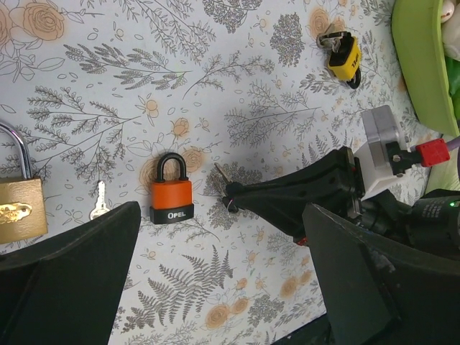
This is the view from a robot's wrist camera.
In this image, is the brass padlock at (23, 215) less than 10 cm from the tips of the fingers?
no

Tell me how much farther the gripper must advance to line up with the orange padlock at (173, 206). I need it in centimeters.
7.9 cm

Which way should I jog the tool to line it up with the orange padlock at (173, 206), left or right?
left

